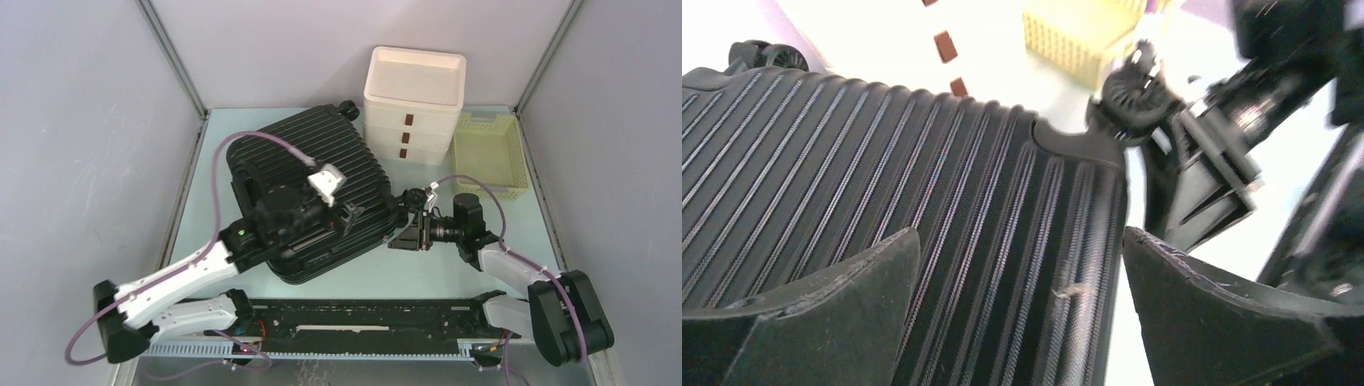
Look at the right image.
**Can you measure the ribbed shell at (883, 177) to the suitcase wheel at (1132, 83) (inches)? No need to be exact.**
Approximately 8 inches.

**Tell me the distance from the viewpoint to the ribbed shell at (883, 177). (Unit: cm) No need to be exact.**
Approximately 24 centimetres.

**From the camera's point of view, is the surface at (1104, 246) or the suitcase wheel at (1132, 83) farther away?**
The suitcase wheel at (1132, 83).

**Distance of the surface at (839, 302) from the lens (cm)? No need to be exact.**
Approximately 8 centimetres.

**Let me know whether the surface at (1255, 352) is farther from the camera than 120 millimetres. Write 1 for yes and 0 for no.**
0

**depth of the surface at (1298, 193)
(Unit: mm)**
Approximately 438 millimetres.

